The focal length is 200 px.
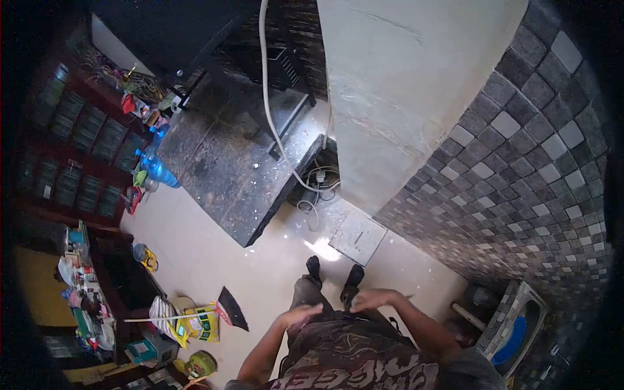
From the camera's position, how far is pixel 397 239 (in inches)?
50.30

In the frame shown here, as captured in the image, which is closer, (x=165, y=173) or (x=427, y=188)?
(x=427, y=188)

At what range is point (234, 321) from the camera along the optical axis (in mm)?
1253

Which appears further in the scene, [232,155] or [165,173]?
[165,173]

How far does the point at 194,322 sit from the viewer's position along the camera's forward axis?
1062 millimetres

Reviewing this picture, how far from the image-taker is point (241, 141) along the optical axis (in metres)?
0.709

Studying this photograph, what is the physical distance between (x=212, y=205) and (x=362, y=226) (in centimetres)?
103.4

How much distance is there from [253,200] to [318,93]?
0.443 m

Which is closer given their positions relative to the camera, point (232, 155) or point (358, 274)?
point (232, 155)

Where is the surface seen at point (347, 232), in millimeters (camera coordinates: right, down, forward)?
(245, 249, 1388)

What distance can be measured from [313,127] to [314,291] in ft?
2.129

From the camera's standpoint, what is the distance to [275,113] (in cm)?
69.5

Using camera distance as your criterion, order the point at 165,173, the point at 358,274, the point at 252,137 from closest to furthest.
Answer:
the point at 252,137
the point at 358,274
the point at 165,173

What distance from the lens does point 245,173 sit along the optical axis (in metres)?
0.675

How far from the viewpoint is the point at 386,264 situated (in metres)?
1.254

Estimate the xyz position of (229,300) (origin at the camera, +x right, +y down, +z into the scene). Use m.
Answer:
(-0.654, 0.801, 1.311)

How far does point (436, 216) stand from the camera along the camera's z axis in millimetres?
590

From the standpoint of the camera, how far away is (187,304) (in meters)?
1.222

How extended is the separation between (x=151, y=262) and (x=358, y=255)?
206.3 cm

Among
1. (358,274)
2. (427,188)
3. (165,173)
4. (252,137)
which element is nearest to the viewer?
(427,188)

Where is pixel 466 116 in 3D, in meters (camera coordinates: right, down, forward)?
(0.228, -0.120, 0.212)

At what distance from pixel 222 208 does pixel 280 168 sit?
0.256 m

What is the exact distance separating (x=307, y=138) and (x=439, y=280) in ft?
4.252
